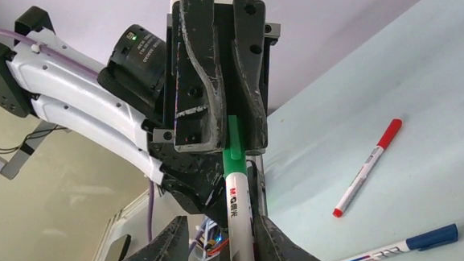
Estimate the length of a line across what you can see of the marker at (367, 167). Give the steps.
Physical size ≈ 14.1 cm
Endpoints: (336, 216), (399, 119)
Size in the image = √((399 - 336)² + (216 - 119)²) = 116 px
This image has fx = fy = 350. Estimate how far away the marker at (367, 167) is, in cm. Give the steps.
Depth = focal length × physical size / size in the image = 350 × 14.1 / 116 = 42.5 cm
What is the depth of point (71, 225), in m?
1.15
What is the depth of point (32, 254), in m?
1.12
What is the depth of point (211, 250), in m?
0.55
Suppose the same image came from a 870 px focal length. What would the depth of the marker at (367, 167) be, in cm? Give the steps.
Depth = focal length × physical size / size in the image = 870 × 14.1 / 116 = 105.8 cm
